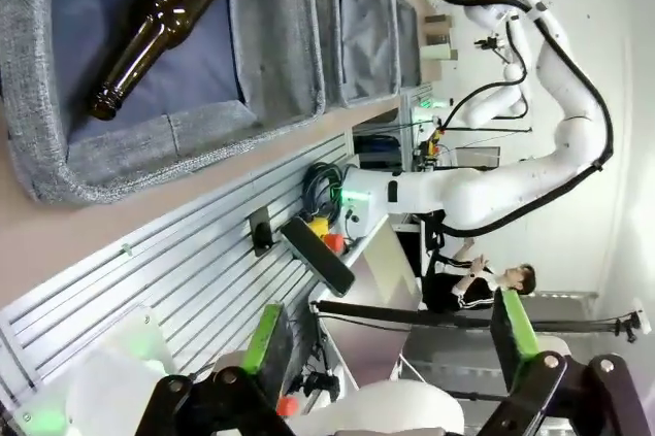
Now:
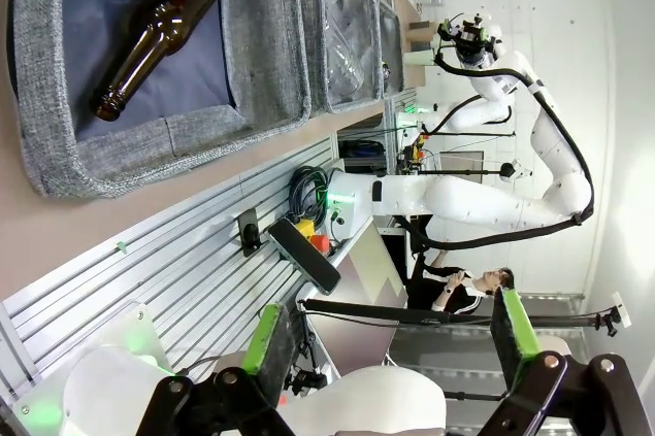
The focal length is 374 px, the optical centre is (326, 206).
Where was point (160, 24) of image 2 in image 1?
[160, 14]
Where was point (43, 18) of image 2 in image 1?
[27, 9]
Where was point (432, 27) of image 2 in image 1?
[448, 20]
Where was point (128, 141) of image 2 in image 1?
[127, 141]
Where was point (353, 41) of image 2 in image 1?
[369, 34]
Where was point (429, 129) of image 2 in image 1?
[444, 122]
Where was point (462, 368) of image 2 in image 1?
[475, 366]
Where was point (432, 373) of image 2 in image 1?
[445, 371]
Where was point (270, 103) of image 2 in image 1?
[282, 98]
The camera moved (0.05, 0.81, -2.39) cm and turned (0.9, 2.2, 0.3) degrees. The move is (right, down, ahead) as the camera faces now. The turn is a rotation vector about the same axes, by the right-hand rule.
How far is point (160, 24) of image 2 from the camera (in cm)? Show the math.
Match in image 1: (160, 14)
Lens distortion: too large to triangulate
Depth by eye ≈ 24.5 cm
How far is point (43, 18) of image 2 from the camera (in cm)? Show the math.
Match in image 1: (27, 9)
Lens distortion: too large to triangulate
Depth by eye ≈ 14.2 cm
